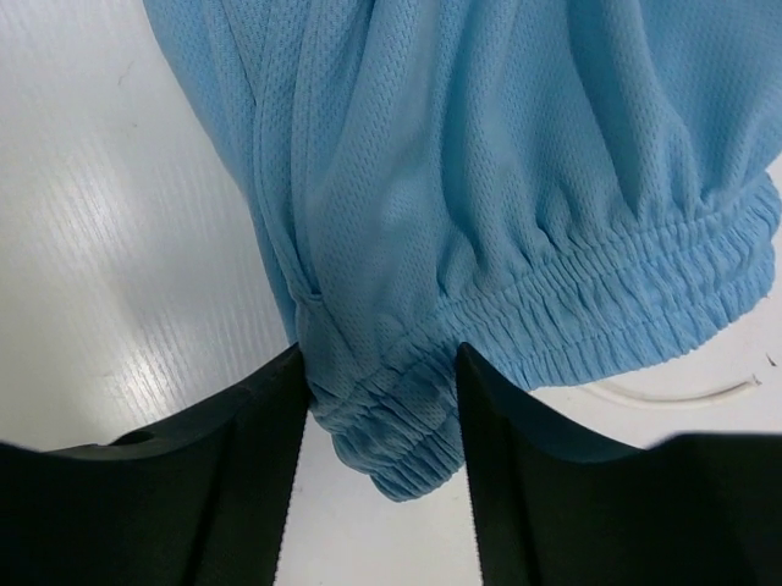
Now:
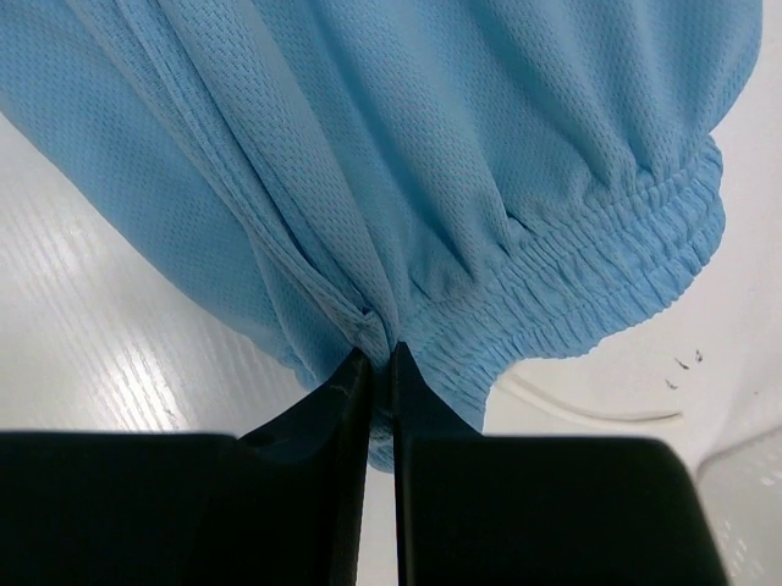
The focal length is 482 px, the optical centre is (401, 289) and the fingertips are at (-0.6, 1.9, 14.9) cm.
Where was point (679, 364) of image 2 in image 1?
[769, 360]
